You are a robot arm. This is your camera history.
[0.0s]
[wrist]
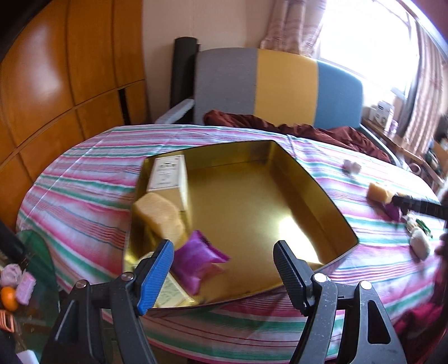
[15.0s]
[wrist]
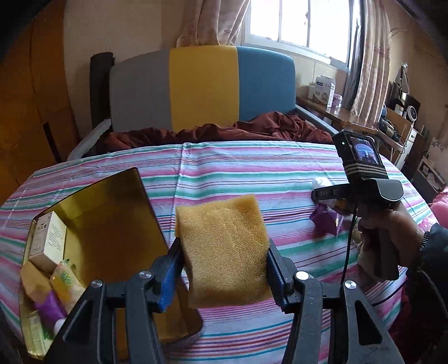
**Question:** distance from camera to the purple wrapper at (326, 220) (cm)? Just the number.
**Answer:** 23.9

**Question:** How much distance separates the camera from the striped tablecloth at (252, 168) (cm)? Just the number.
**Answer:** 36.9

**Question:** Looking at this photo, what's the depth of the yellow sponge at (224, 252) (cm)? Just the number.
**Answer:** 9.8

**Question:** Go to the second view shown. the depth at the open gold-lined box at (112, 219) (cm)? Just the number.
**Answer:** 25.6

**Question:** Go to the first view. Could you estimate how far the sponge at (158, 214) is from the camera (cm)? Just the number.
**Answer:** 19.3

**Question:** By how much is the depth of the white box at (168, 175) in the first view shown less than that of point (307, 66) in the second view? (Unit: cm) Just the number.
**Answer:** 71.8

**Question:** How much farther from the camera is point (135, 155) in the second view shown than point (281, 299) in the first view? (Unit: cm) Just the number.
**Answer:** 24.1

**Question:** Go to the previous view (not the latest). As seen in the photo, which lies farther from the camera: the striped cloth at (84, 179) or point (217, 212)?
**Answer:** striped cloth at (84, 179)

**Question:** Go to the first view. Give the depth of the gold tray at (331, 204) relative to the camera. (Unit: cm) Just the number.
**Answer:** 21.4

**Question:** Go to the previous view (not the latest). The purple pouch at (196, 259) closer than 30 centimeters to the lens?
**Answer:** Yep

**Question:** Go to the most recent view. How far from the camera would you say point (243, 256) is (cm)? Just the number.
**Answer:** 9.7

